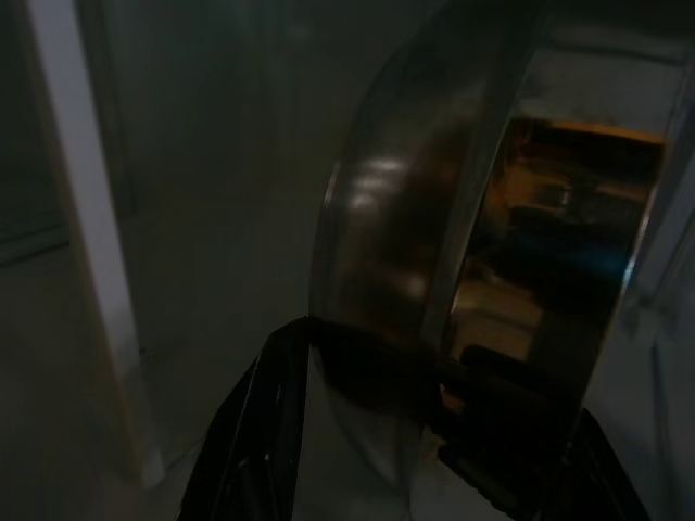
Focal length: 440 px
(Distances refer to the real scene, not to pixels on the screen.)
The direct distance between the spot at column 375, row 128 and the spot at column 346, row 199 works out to 1.5 centimetres.
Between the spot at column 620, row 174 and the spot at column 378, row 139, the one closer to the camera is the spot at column 620, row 174.
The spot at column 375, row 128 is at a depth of 8.9 centimetres.
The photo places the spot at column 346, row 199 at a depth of 9.0 centimetres.
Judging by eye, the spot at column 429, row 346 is 7.9 centimetres from the camera.
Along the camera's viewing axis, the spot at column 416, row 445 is 8.3 centimetres out.
